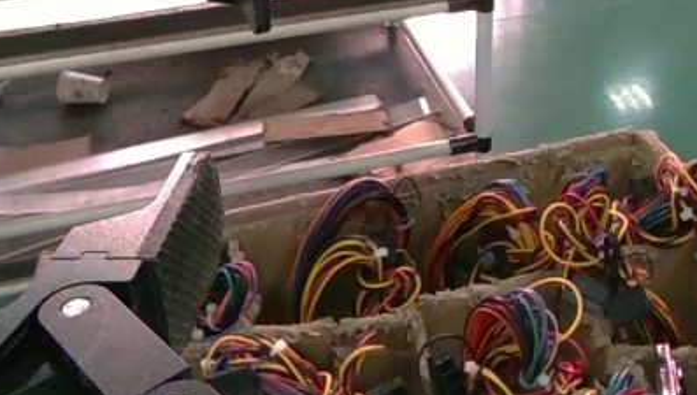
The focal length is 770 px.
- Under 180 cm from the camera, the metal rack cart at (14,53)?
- yes
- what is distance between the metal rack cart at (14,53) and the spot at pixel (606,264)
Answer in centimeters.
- 88.3 cm
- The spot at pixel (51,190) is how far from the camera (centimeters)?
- 133.7 cm
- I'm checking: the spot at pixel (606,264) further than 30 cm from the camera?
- yes
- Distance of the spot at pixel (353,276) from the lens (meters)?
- 0.469 m
